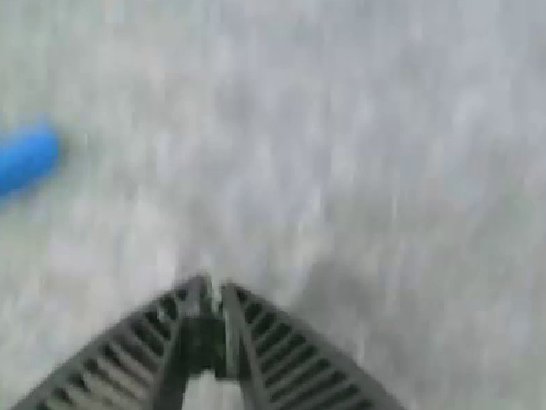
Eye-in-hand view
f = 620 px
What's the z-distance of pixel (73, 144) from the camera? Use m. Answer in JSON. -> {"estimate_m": 0.222}
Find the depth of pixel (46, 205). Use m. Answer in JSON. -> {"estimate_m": 0.211}
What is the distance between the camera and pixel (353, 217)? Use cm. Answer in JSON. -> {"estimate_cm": 22.4}
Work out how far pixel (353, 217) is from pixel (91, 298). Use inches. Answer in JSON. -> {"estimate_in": 3.7}
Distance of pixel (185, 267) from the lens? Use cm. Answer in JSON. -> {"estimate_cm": 20.8}
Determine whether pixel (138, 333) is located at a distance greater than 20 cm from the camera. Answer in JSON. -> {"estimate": false}
